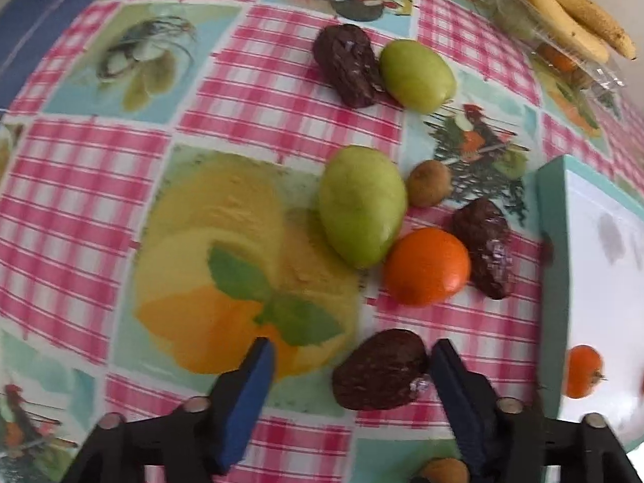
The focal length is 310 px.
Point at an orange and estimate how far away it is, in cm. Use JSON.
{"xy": [427, 266], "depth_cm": 12.2}
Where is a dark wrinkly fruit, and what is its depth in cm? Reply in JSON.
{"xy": [382, 374], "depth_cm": 11.6}
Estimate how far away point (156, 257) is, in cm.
12.3
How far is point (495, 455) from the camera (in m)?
0.060
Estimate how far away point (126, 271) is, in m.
0.118
